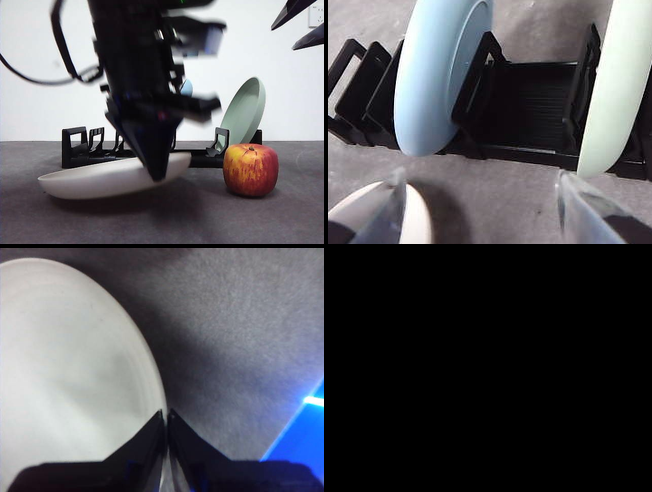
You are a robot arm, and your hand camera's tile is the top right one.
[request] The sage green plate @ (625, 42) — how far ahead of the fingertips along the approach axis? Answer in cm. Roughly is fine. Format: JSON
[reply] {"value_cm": 10}
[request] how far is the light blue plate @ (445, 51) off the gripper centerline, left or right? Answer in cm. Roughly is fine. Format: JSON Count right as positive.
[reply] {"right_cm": -3}
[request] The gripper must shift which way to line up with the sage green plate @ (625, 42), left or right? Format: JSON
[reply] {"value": "right"}
